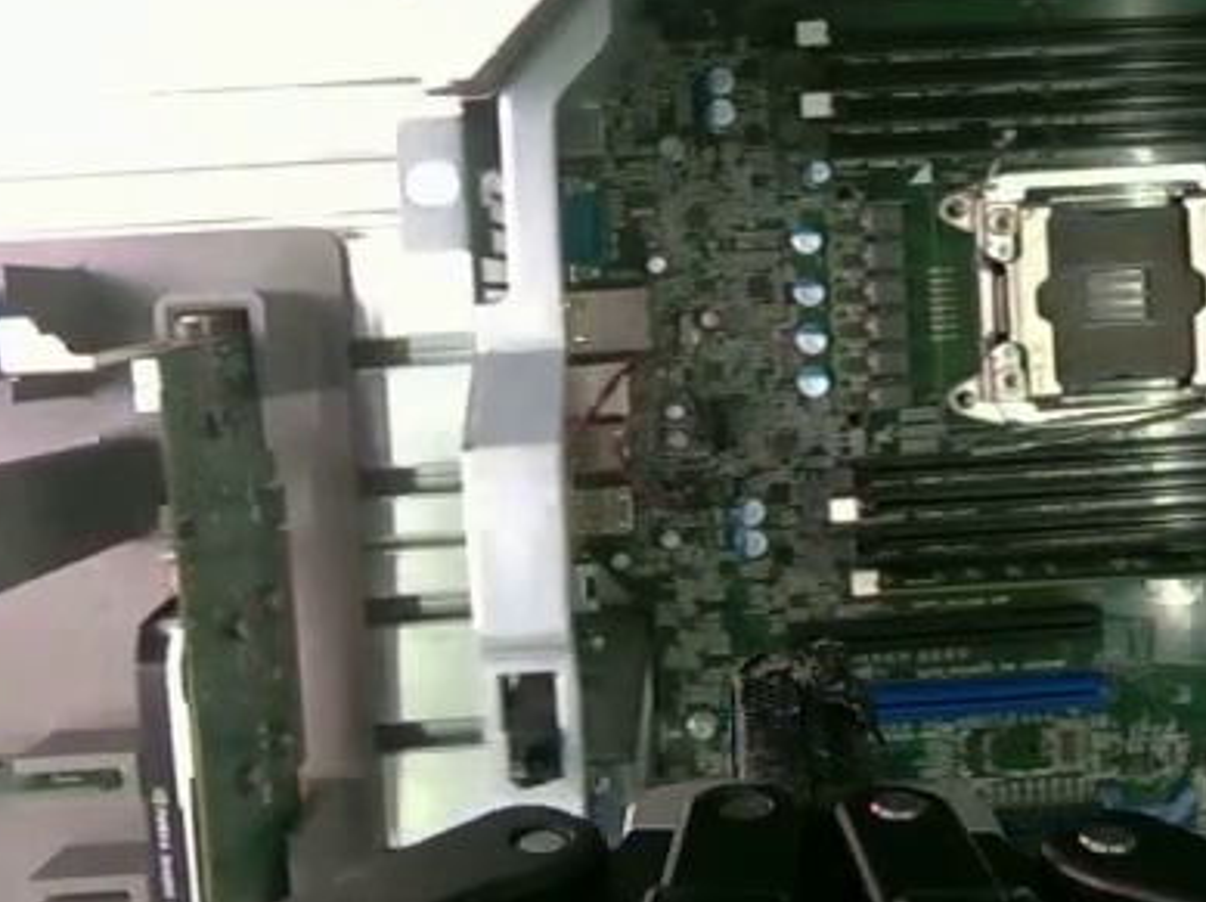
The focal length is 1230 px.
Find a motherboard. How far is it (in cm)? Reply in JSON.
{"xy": [1086, 361], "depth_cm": 35.9}
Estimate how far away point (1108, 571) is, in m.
0.359
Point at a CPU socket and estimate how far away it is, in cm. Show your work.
Location: (1120, 271)
Endpoints: (1110, 170), (1118, 424)
Span in pixels = sqrt((1118 - 1110)^2 + (424 - 170)^2) = 254 px
Actual span ≈ 7.5 cm
Distance = focal length * actual span / span in pixels = 1230 * 7.5 / 254 = 36.3 cm
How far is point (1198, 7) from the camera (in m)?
0.356
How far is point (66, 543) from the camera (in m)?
0.320
